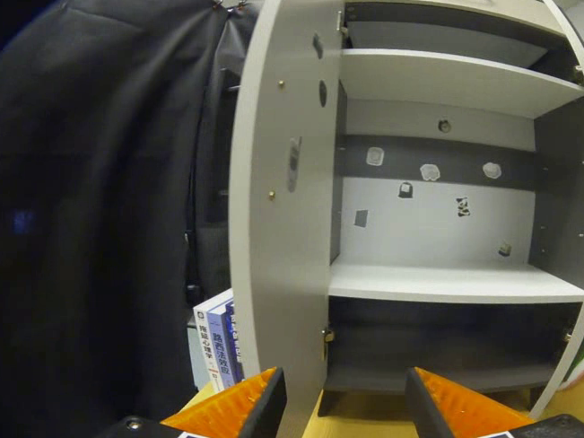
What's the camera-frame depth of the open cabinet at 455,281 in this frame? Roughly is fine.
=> 422 mm
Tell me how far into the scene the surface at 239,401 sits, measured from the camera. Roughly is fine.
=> 100 mm
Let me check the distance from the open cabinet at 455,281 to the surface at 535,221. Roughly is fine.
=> 353 mm
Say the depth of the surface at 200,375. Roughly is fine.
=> 752 mm
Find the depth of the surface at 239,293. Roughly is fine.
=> 174 mm
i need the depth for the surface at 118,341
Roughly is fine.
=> 590 mm
